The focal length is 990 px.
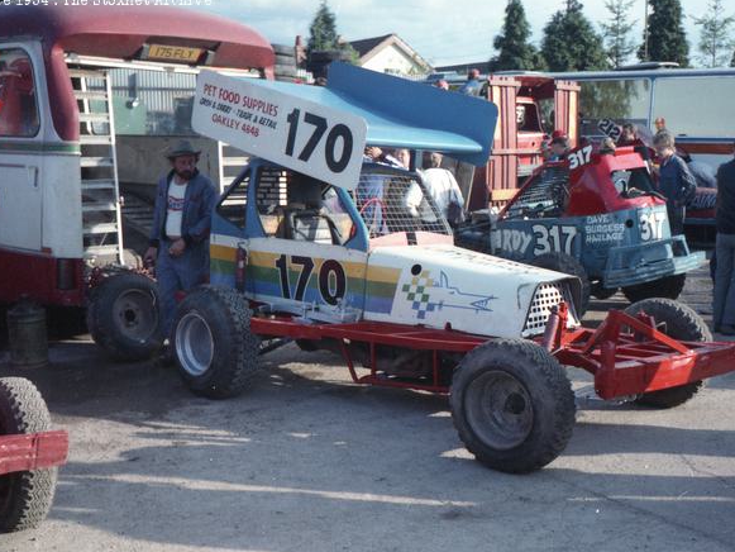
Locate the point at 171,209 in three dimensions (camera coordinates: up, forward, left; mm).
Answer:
(579, 8634, 1710)

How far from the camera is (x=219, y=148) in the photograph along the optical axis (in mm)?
10299

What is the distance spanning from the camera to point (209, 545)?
192 inches

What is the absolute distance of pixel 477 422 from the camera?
5.94m

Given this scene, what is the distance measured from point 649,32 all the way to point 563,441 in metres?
35.7

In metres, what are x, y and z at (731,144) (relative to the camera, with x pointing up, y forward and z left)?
(2.60, 19.64, -7.25)

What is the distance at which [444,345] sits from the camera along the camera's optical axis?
21.2 feet

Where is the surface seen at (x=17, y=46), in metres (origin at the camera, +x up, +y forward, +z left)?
(2.03, 8.75, 3.09)

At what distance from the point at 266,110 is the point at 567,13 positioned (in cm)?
3419

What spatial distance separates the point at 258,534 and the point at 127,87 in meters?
7.07

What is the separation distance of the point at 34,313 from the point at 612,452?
520 centimetres

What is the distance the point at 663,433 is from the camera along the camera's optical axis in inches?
261

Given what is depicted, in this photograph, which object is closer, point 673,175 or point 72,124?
point 72,124

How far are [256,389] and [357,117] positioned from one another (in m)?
2.35

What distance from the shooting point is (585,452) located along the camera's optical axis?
6250mm

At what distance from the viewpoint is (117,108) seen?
10.9 metres

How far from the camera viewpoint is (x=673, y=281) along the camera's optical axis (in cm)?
1085

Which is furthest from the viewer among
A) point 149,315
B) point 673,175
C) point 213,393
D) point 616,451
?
point 673,175

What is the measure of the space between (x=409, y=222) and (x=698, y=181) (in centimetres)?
1106

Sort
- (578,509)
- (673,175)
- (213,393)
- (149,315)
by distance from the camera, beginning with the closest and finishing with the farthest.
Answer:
(578,509) → (213,393) → (149,315) → (673,175)

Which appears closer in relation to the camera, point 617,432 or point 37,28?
point 617,432

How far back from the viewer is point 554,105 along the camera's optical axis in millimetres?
18366

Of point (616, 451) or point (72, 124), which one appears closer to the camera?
point (616, 451)
